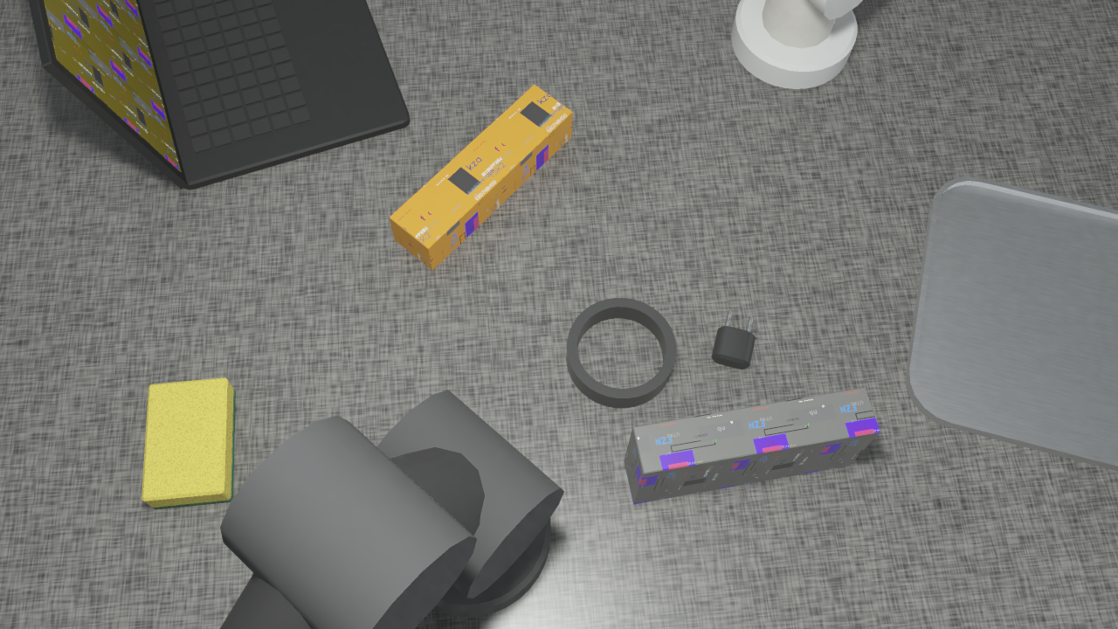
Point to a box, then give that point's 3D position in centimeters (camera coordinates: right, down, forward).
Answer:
(748,445), at (14.3, 9.8, 78.7)

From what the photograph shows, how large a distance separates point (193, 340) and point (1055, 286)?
771 millimetres

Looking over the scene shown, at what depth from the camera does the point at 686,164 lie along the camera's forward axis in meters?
1.00

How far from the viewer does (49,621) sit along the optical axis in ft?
2.65

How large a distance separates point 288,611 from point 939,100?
0.80 metres

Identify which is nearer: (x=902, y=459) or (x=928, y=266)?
(x=902, y=459)

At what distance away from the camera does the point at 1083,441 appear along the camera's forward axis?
88.5cm

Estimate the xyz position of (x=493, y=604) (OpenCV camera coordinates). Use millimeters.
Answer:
(-49, 219, 789)

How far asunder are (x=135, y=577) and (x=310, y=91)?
47.2 cm

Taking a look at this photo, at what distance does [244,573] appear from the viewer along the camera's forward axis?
0.83 meters

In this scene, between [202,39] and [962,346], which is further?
[202,39]

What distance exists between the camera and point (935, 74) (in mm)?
1050

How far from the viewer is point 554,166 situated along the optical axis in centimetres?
99.4

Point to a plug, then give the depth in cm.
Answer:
[734,345], 89.9 cm

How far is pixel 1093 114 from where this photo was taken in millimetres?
1032

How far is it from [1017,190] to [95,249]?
2.797ft

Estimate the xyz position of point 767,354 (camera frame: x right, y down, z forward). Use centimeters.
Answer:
(18.3, 3.5, 91.6)

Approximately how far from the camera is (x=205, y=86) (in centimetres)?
100.9

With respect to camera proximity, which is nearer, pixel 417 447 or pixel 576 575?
pixel 417 447
